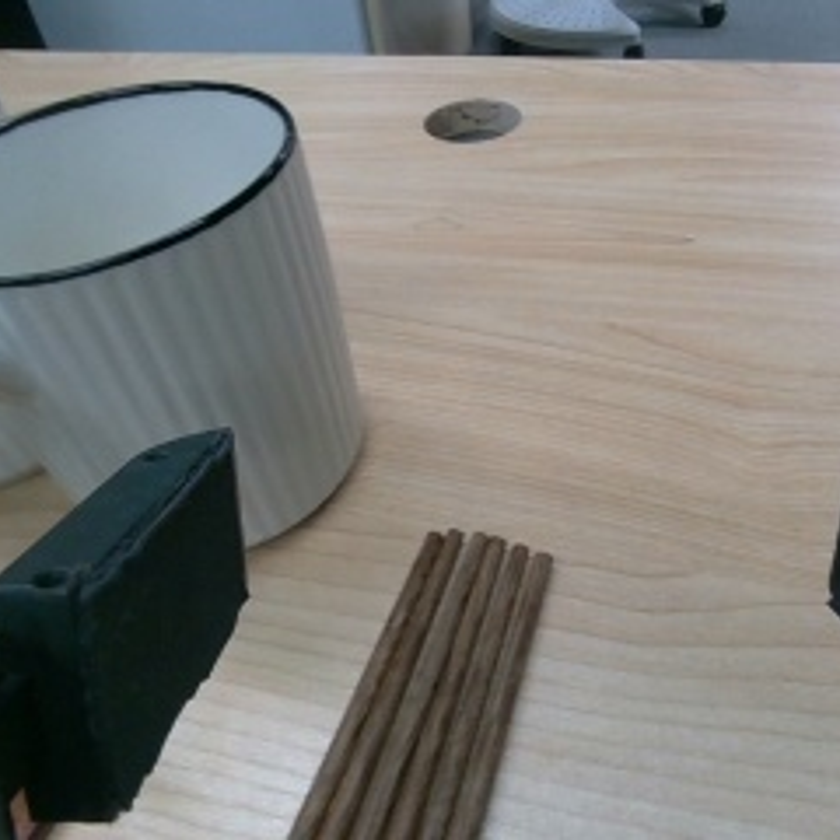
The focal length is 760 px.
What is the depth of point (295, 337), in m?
0.174
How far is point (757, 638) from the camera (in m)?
0.178
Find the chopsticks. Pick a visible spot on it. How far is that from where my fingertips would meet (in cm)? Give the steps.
Where the fingertips would meet: pixel (530, 463), depth ≈ 11.2 cm
Chopsticks: pixel (439, 698), depth ≈ 17.0 cm
Forward = object depth - fingertip depth = 17.0 - 11.2 = 5.8 cm
Right of the fingertips ≈ -1.6 cm
Down from the fingertips ≈ 5.6 cm
Straight-line distance = sqrt(forward^2 + right^2 + down^2) = sqrt(5.8^2 + (-1.6)^2 + 5.6^2) = 8.2 cm
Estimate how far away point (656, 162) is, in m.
0.340
